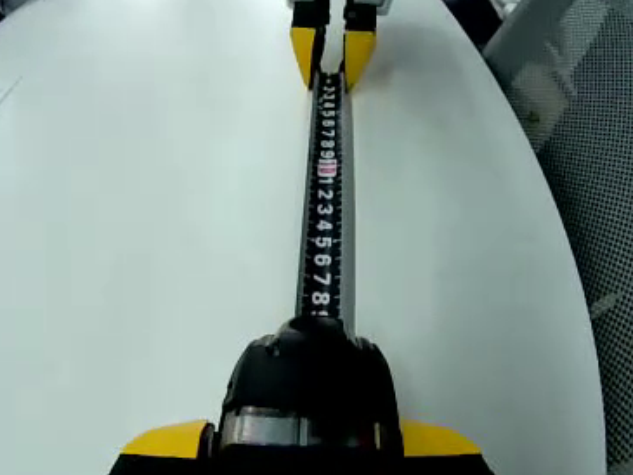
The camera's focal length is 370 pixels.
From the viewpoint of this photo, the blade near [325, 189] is 0.213 m away.
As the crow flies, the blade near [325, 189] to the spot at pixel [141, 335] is 0.132 m.
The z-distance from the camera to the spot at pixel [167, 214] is 0.216 m.
